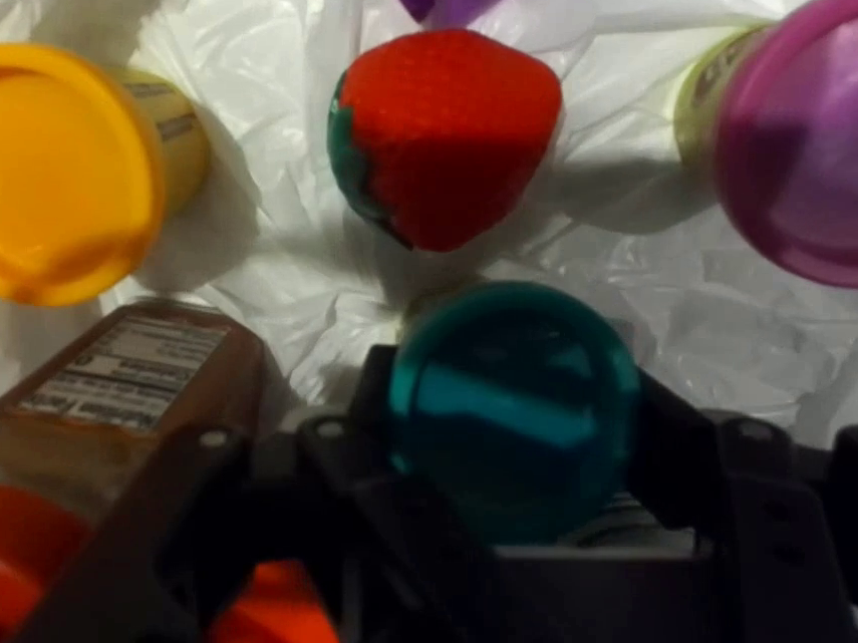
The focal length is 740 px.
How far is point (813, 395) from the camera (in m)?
0.185
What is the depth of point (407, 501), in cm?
9.7
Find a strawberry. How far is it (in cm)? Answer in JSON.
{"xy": [454, 136], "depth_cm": 14.3}
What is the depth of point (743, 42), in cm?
14.4
